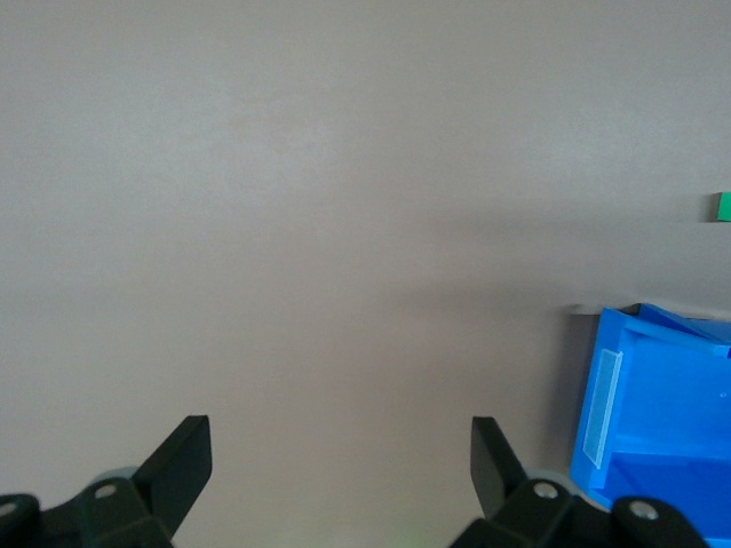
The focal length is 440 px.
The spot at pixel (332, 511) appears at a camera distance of 651 millimeters.
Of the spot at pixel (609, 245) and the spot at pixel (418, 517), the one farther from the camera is the spot at pixel (418, 517).
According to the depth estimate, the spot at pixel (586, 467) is 568 millimeters from the camera.
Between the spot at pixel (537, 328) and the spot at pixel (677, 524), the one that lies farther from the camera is the spot at pixel (537, 328).
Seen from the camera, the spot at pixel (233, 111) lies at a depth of 539 millimeters.
